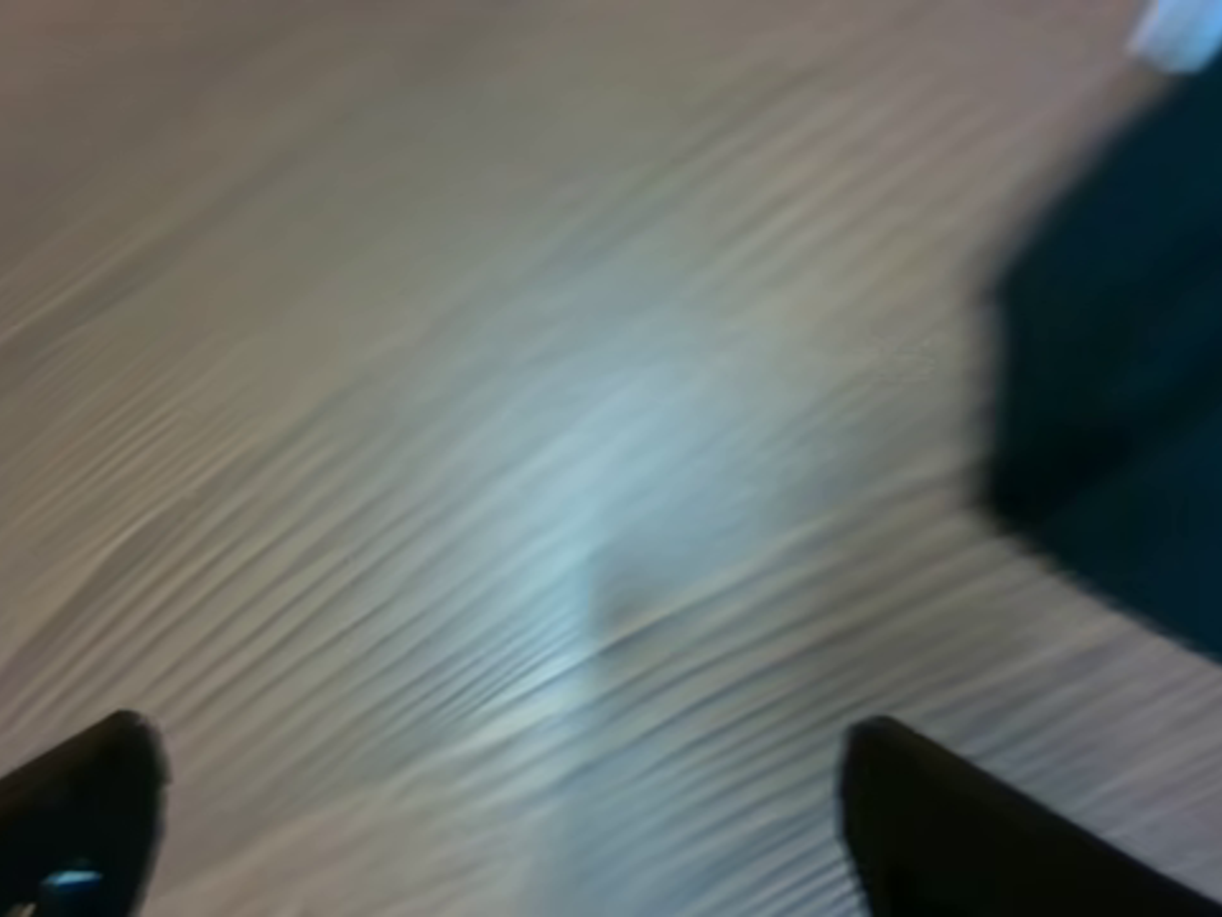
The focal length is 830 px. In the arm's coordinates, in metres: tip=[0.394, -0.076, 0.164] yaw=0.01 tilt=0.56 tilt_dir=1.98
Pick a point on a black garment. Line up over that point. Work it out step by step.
Black garment: pixel (1154, 475)
Going straight down, the gripper lands at: (631, 612)
Error right in the image: about 0.143 m
Error up in the image: about 0.041 m
Image right, in the arm's axes = (cos(yaw), sin(yaw)) = (cos(0.01), sin(0.01)) = (1.000, 0.010)
Image up, in the arm's axes = (-sin(yaw), cos(yaw)) = (-0.010, 1.000)
Move = error right * image right + error up * image up = 0.143 * (1.000, 0.010) + 0.041 * (-0.010, 1.000) = (0.143, 0.042) m
Target = tip + move = (0.394, -0.076) + (0.143, 0.042) = (0.537, -0.034) m
Distance to move = sqrt(0.143^2 + 0.042^2) = 0.149 m
Lined up before moving (within 0.02 m)? 0.149 >= 0.02, so no
